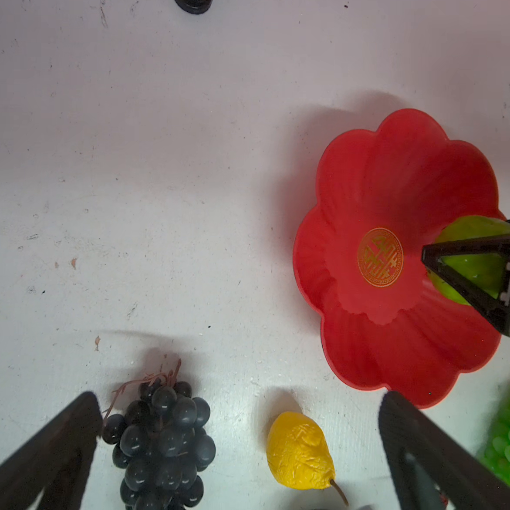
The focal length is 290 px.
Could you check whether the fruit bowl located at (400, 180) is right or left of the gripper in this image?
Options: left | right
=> right
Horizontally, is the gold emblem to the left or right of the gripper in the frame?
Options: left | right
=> right
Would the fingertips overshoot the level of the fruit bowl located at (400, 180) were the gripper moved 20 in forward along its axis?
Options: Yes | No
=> Yes
